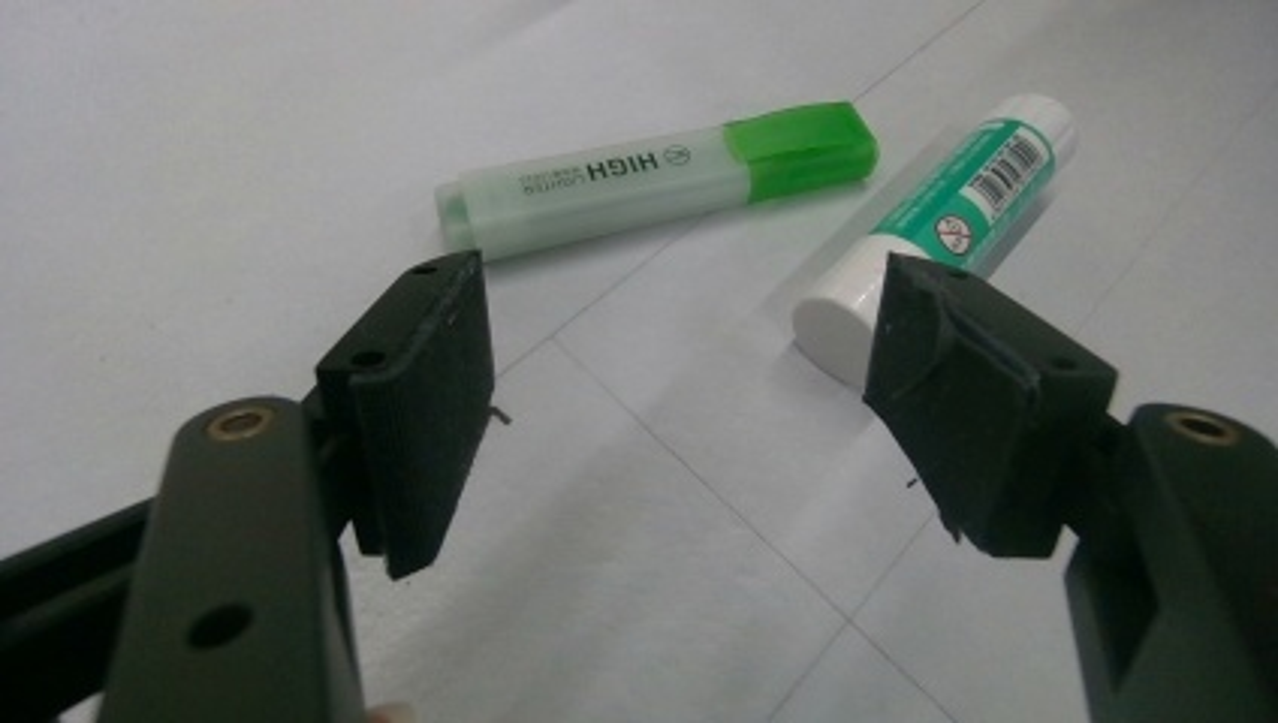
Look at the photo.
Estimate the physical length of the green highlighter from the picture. 11.8 centimetres
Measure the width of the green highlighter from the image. 2.3 centimetres
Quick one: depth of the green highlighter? 17.2 centimetres
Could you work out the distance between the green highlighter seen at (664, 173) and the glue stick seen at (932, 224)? 6.7 centimetres
